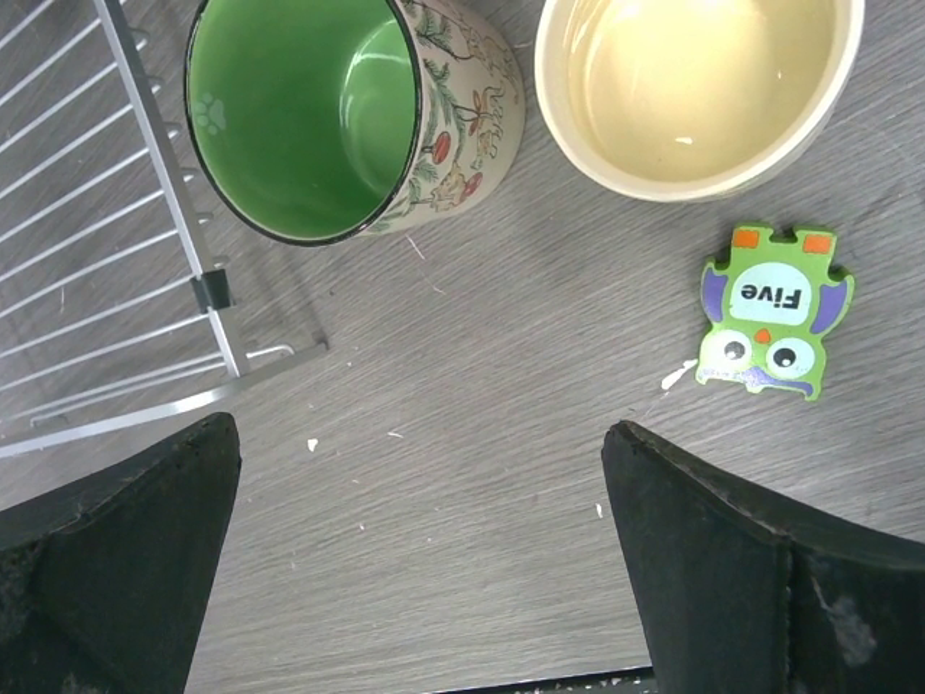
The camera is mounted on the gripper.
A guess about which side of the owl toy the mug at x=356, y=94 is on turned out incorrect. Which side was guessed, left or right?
Right.
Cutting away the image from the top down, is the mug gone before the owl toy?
Yes.
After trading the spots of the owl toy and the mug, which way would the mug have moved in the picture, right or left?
Right.
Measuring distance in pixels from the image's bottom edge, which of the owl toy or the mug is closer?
The owl toy.
